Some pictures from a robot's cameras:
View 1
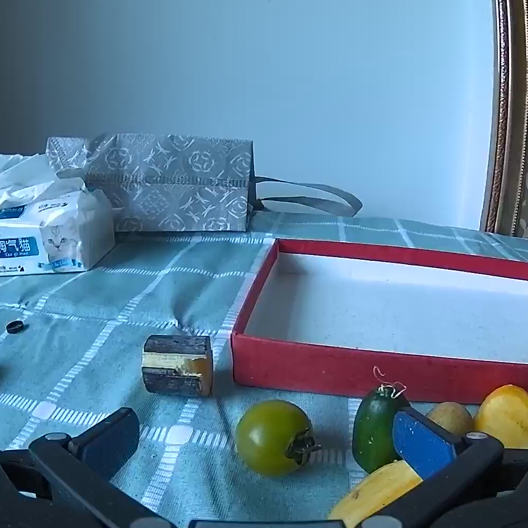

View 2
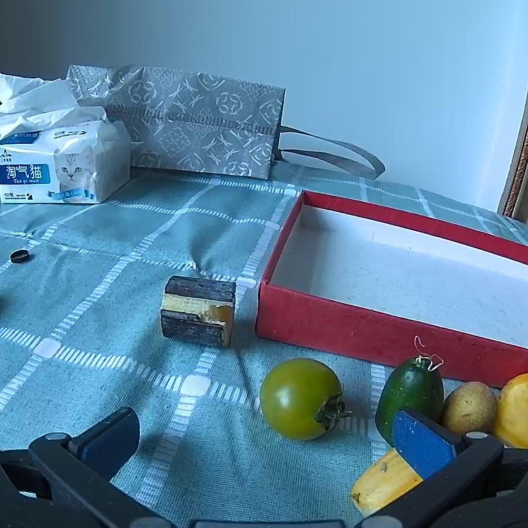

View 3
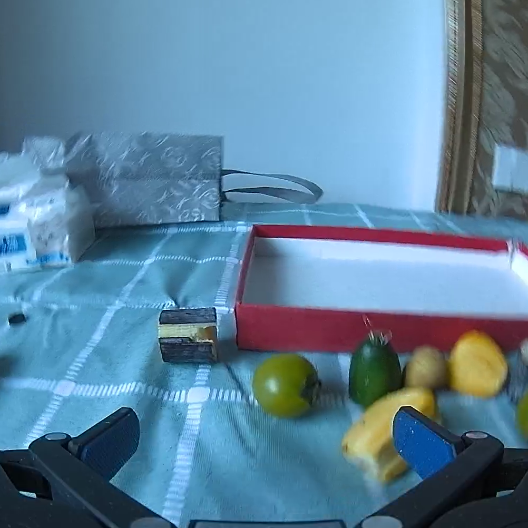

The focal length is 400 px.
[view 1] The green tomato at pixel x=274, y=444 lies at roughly 159 millimeters from the camera.
